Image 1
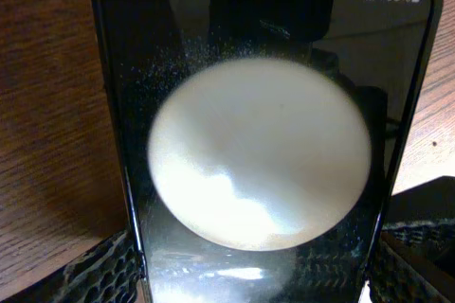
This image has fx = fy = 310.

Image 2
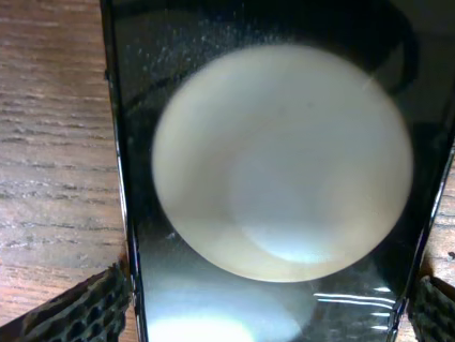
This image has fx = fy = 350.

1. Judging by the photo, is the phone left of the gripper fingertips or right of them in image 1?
right
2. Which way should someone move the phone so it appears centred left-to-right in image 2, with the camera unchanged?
left
